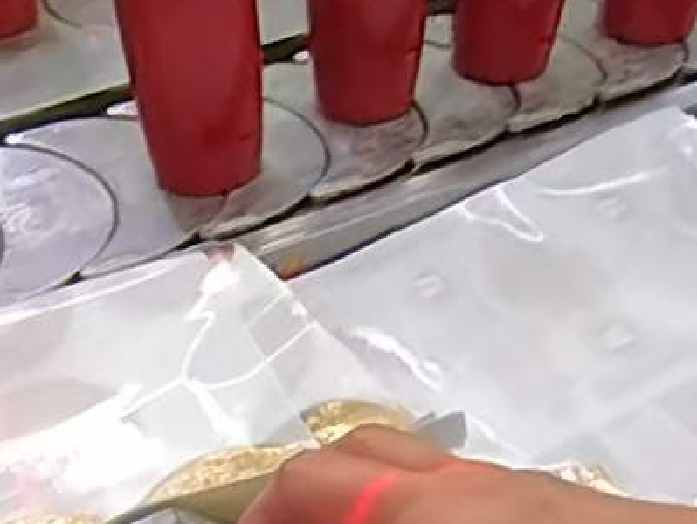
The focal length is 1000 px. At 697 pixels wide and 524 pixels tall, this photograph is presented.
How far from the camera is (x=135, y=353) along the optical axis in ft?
1.563

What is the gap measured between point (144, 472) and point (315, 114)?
14.50 inches

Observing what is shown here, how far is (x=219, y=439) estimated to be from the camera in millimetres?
431

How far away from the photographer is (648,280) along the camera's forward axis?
1.997 ft

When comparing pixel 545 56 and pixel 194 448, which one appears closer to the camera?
pixel 194 448

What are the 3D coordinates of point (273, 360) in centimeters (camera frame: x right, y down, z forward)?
(-3.6, 4.6, 46.5)

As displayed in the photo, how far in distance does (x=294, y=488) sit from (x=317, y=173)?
0.425 metres

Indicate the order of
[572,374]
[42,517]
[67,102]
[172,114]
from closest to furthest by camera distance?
[42,517]
[572,374]
[172,114]
[67,102]

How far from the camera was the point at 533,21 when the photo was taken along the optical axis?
747 millimetres

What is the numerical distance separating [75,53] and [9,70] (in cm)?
5.2

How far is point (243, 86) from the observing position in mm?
618

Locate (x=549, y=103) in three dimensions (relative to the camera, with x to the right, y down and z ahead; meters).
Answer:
(0.137, -0.108, 0.720)

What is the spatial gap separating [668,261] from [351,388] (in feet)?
0.835

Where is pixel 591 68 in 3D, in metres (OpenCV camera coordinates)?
(0.177, -0.141, 0.774)

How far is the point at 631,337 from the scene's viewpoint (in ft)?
1.849

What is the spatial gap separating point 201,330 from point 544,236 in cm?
24.3

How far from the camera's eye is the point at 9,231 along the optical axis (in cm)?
62.0

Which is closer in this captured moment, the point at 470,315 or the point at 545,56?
the point at 470,315

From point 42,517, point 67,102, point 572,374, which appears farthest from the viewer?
point 67,102

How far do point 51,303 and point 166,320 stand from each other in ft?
0.215

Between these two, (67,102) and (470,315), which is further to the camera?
(67,102)

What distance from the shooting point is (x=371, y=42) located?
689 millimetres

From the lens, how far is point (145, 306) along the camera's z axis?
1.633 ft
